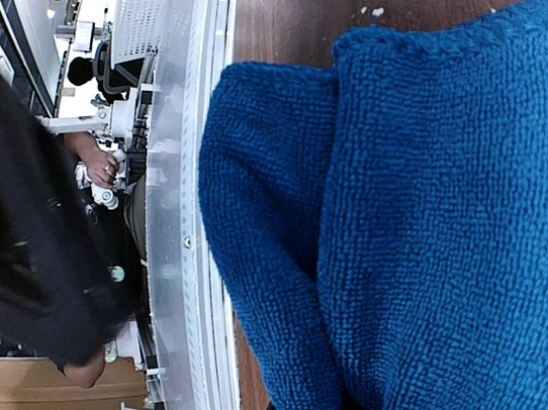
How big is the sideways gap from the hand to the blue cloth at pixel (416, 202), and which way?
Right: 1.9 centimeters.
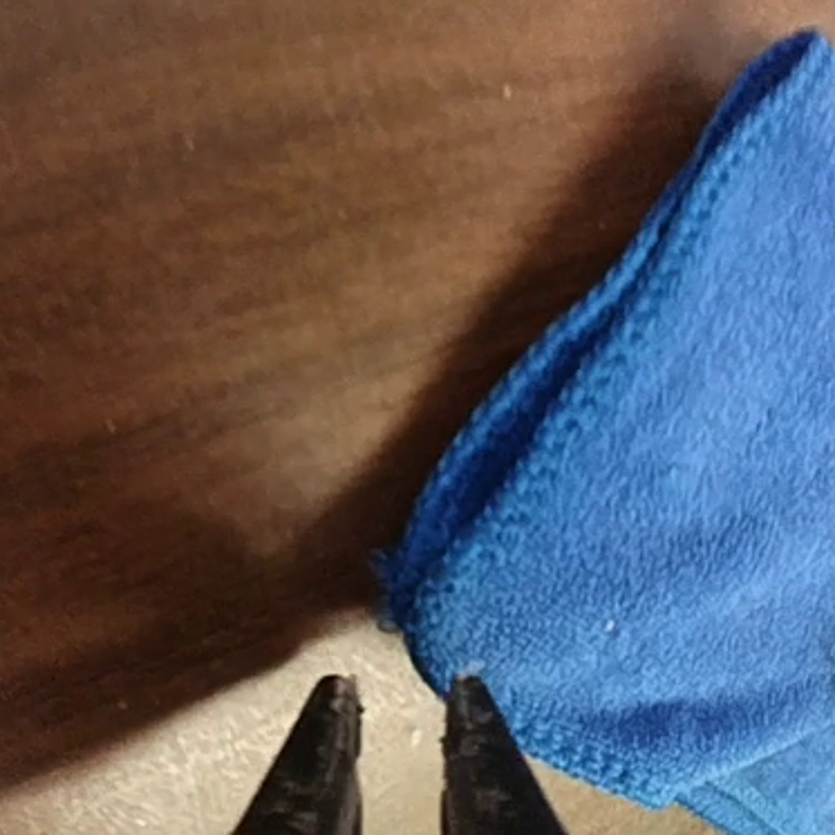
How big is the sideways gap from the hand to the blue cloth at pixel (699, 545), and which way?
Right: 5.4 centimeters.
